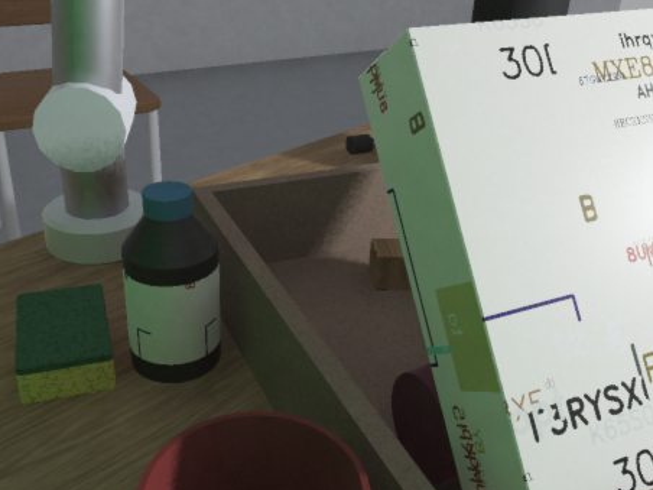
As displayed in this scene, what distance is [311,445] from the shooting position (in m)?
0.32

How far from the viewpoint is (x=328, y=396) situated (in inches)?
14.22

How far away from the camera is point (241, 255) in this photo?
467 millimetres

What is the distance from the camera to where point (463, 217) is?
0.982ft

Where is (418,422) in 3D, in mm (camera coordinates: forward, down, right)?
(378, 92, 48)

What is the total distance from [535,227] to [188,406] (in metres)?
0.25

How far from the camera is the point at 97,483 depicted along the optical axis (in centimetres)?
39.3

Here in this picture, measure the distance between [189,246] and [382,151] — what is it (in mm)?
147

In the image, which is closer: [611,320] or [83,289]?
[611,320]

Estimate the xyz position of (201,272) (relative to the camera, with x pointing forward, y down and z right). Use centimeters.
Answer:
(44.0, 1.7, -7.6)

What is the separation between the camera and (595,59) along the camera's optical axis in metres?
0.34

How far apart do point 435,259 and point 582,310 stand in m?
0.07

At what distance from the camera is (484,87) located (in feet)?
1.03

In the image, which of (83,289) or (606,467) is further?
(83,289)

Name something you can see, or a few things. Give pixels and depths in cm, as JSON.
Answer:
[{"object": "sponge", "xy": [62, 344], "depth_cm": 45.1}, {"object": "cube", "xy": [387, 265], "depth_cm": 56.4}, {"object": "bottle", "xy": [172, 288], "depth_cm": 43.5}]

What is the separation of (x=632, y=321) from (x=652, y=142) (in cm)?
8.8

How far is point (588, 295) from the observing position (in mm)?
315
